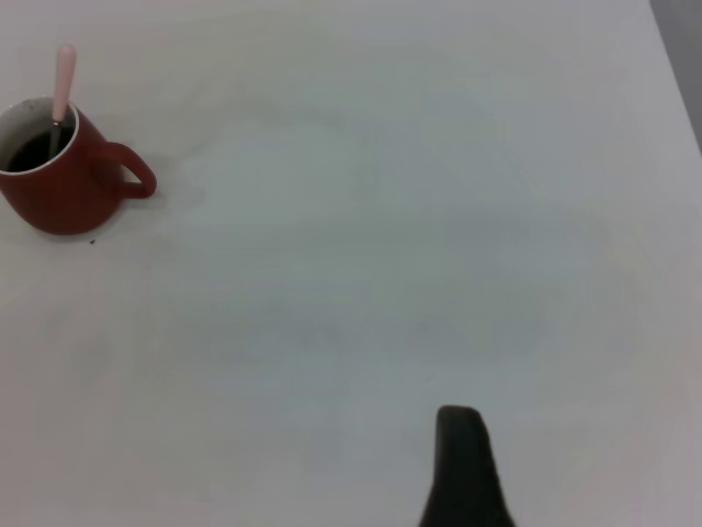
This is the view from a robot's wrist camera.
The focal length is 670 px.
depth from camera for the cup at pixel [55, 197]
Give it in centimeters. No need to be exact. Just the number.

54

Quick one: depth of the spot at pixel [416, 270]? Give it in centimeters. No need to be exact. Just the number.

55

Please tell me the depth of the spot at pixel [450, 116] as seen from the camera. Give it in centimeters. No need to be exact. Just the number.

63

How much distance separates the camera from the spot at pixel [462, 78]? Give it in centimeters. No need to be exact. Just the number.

66

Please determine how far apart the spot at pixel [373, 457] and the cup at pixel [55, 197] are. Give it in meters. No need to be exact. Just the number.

0.32

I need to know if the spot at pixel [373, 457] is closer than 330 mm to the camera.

No.

